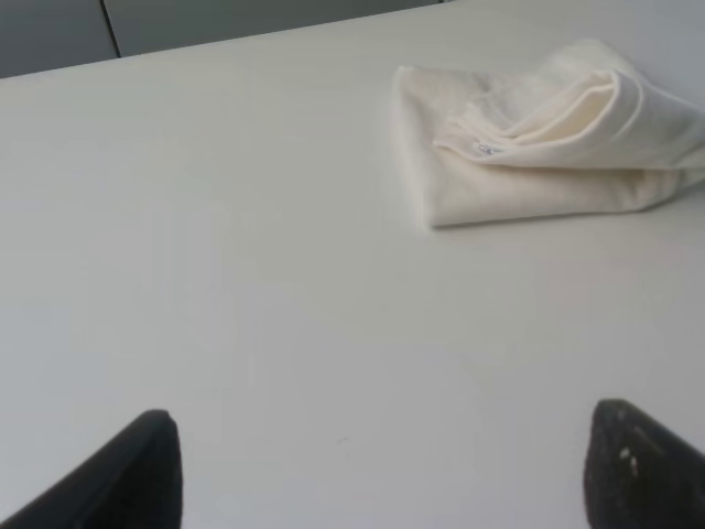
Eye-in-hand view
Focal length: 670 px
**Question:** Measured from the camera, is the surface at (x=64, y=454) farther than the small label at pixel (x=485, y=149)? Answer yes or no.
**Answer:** No

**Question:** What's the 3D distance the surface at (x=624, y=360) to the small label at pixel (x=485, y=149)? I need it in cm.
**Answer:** 19.8 cm

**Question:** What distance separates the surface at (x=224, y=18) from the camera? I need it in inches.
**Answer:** 29.9 in

